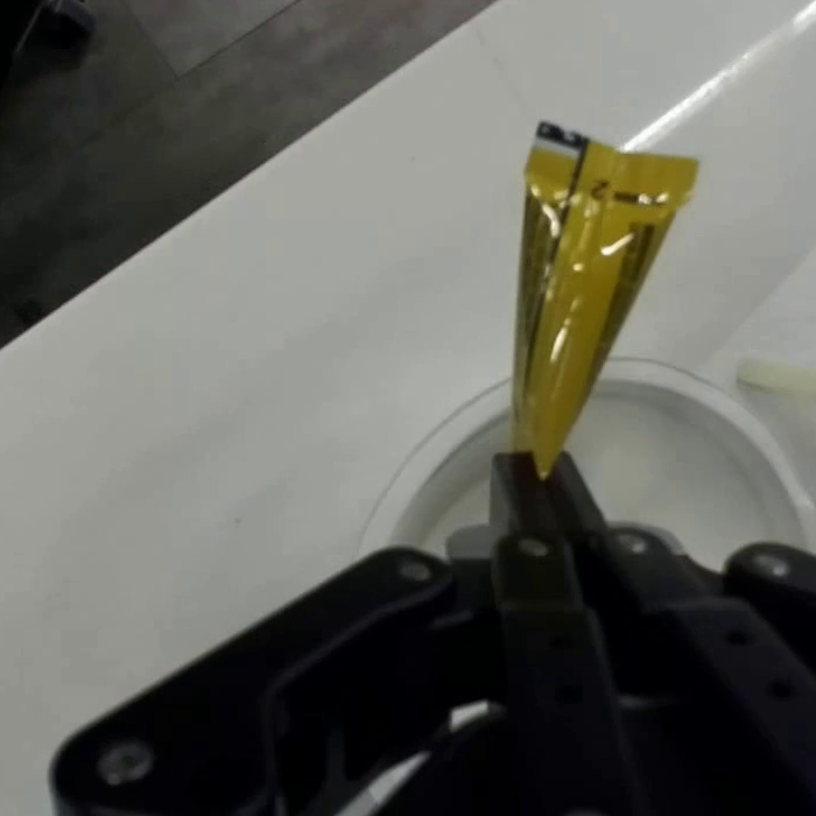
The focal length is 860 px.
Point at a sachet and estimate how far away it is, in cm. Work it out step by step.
Location: (595, 269)
Endpoints: (536, 469), (616, 150)
Apparent size = √((616 - 536)² + (469 - 150)²) = 329 px
Physical size ≈ 5.7 cm
Depth = focal length · physical size / apparent size = 860 · 5.7 / 329 = 14.9 cm
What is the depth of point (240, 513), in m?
0.264
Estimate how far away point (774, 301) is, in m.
0.310
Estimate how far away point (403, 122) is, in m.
0.268
